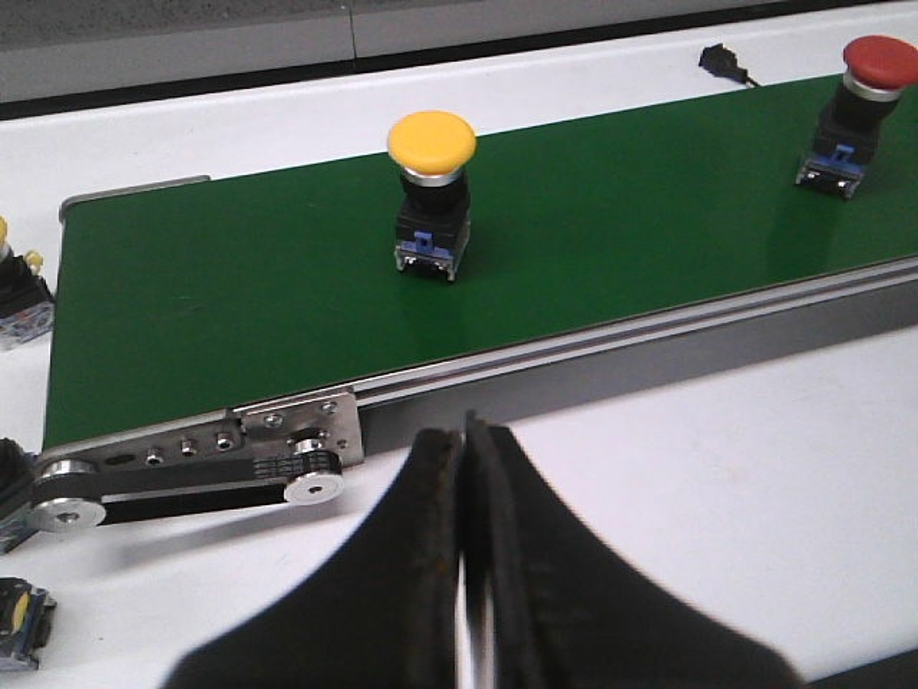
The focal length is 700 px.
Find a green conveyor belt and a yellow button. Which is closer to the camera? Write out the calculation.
Green conveyor belt: at (227, 293), depth ≈ 34.2 cm
Yellow button: at (432, 142), depth ≈ 28.5 cm
Depths: 28.5 < 34.2
Answer: yellow button
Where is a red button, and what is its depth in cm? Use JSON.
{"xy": [881, 61], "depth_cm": 32.9}
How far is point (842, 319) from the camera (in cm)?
41.8
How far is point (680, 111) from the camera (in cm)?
43.0
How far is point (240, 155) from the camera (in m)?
0.512
